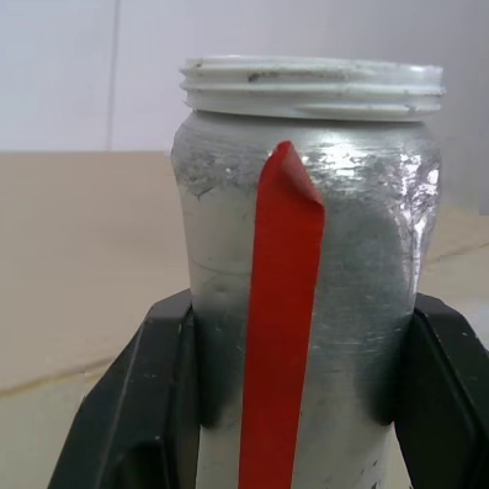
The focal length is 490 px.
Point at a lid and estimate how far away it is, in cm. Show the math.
Pixel: (260, 86)
Opposite edges: (182, 83), (443, 93)
Size in pixels = sqrt((443 - 182)^2 + (93 - 83)^2) = 261 px
Physical size: about 3.8 cm
Distance = focal length * physical size / size in pixels = 490 * 3.8 / 261 = 7.1 cm
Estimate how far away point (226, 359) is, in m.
0.078
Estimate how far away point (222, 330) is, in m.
0.076
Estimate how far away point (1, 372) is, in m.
0.201
